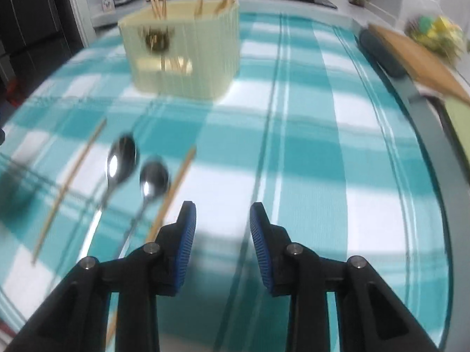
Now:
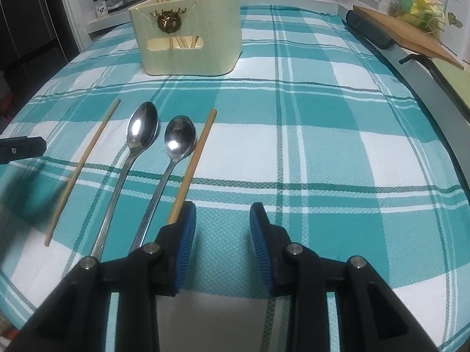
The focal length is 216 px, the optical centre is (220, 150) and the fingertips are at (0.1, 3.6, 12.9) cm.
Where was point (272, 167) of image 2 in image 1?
[241, 227]
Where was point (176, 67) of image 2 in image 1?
[165, 87]
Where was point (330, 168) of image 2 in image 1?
[302, 233]
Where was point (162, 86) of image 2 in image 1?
[148, 111]
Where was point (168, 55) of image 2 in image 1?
[156, 76]
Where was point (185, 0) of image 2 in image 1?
[174, 20]
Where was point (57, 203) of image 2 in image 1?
[42, 224]
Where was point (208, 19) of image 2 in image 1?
[197, 44]
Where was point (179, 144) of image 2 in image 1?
[151, 188]
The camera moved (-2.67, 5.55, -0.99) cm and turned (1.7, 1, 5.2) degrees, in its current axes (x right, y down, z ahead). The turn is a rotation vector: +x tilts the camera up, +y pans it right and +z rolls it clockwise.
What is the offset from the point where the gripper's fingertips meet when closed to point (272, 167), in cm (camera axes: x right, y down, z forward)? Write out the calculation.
Match in image 1: (241, 227)
Lens distortion: small
Without the rotation = (241, 227) rotated by (-1.7, -1, -5.2) degrees = (245, 232)
Parallax in y = 232 - 167 = 65 px
Pixels from centre = 232 - 150 = 82 px
Depth = (focal length * move down - pixels from centre * move ahead) / parallax = (216 * 5.55 - 82 * (-0.99)) / 65 = (1198.8 - (-81.18)) / 65 = 1279.98 / 65 = 19.7 cm
Right of the camera ~ 4.9 cm
Down from the camera ~ 1.7 cm
Offset = (right, down, depth) - fingertips = (4.9, 1.7, 19.7) - (0.1, 3.6, 12.9) = (4.8, -1.9, 6.8) cm
Between the fingers? no
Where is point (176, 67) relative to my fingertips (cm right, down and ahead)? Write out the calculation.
Match in image 1: (165, 87)
Lens distortion: too large to triangulate
Depth by eye ~ 31.9 cm
Right of the camera ~ -7.1 cm
Down from the camera ~ -13.2 cm
Offset = (right, down, depth) - fingertips = (-7.1, -13.2, 31.9) - (0.1, 3.6, 12.9) = (-7.2, -16.8, 19.0) cm
Between the fingers? no
